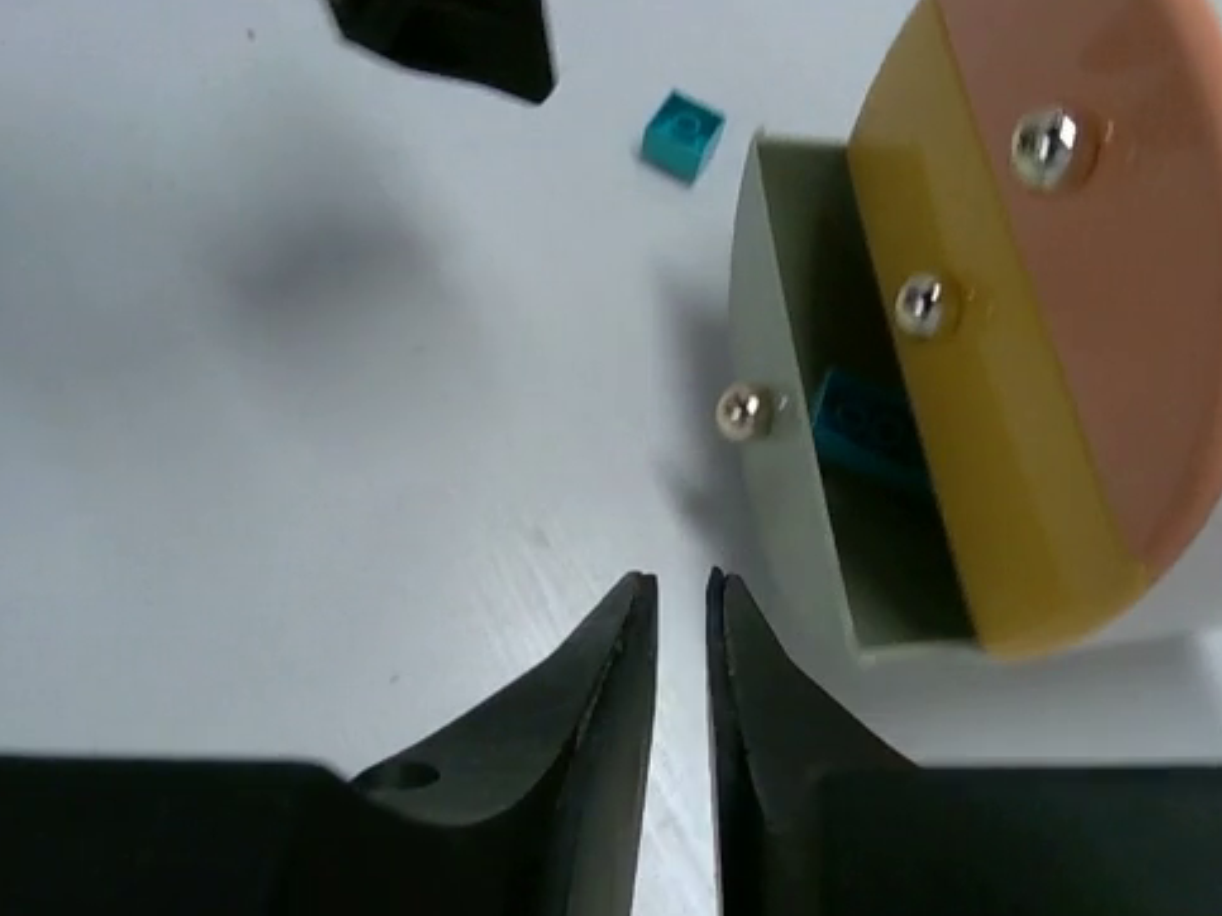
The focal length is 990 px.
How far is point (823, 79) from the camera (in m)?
0.562
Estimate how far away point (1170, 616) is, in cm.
28.6
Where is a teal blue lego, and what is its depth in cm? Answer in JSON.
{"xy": [681, 137], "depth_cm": 49.2}
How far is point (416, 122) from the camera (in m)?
0.482
